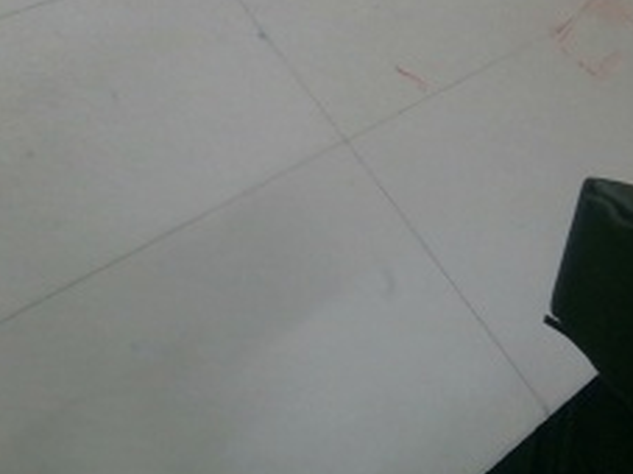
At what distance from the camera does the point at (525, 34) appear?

0.262 metres

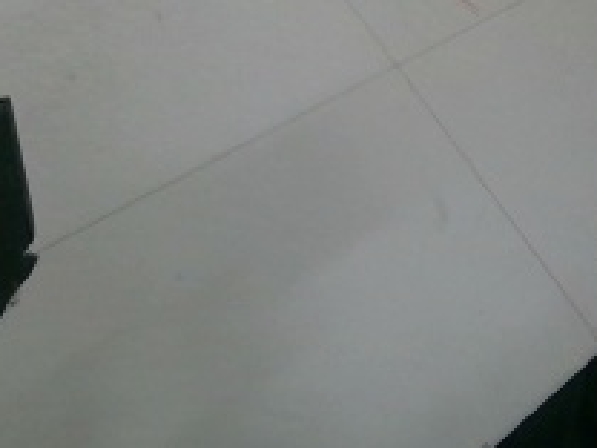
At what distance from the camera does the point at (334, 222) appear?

0.183 metres

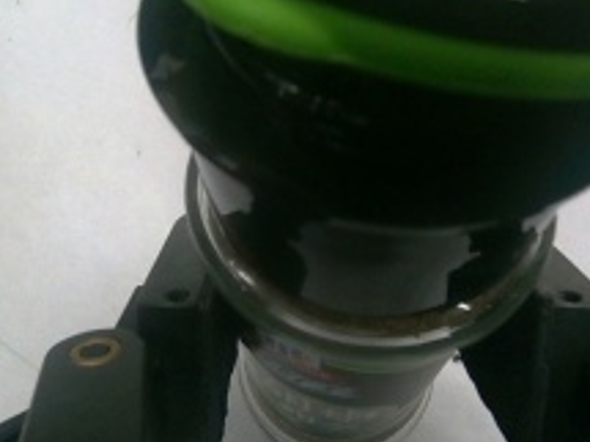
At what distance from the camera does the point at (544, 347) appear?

0.071 metres

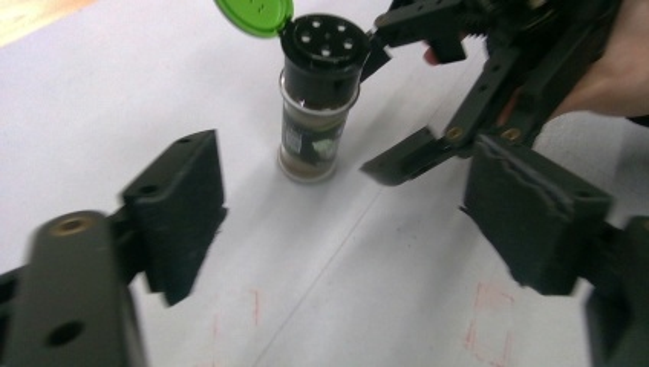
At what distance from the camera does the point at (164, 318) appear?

0.180 metres

